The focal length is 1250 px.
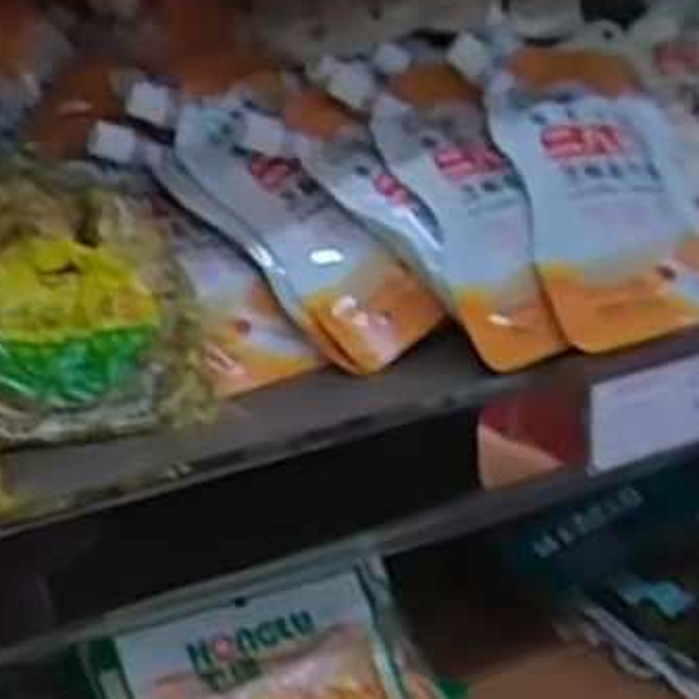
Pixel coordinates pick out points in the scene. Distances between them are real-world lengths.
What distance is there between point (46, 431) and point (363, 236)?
189 mm

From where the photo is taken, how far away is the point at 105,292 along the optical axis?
1.819ft

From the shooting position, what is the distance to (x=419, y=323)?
630 mm

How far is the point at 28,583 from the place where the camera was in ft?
3.35

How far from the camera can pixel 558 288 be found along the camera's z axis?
58.2cm

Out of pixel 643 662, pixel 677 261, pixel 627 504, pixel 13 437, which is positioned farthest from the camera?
pixel 627 504

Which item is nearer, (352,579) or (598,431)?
(598,431)

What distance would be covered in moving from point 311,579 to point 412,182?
205 mm

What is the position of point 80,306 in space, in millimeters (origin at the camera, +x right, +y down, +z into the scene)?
(-120, -19, 554)

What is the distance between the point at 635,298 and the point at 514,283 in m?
0.06

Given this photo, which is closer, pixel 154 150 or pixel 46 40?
pixel 154 150

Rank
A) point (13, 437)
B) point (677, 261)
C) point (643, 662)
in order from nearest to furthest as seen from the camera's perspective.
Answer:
point (13, 437) < point (677, 261) < point (643, 662)

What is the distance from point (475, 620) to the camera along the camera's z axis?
0.88m

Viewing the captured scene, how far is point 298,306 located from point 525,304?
11.3cm

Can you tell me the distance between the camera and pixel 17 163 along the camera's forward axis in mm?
567

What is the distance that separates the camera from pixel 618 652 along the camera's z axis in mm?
753

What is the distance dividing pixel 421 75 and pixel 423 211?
138mm

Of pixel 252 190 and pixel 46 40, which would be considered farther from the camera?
pixel 46 40

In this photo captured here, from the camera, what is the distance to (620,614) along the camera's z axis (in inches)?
29.70

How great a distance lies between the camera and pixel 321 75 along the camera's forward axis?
0.67m

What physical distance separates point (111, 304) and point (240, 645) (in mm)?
179

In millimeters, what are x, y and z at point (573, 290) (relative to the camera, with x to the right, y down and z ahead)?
(102, -27, 579)

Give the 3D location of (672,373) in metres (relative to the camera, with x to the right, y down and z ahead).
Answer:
(0.143, 0.011, 0.560)
